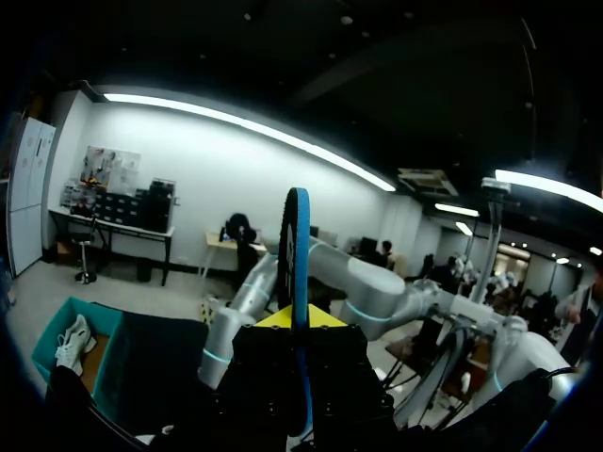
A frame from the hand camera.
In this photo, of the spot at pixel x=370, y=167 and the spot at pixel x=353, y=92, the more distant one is the spot at pixel x=370, y=167.
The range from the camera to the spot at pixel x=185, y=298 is 2.11 m.
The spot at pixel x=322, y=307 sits 2.80 m from the camera.
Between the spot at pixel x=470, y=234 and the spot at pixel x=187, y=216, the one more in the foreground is the spot at pixel x=187, y=216.
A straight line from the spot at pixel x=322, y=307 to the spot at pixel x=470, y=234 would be 6.43 m long.
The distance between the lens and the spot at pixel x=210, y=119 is 2.53 m.
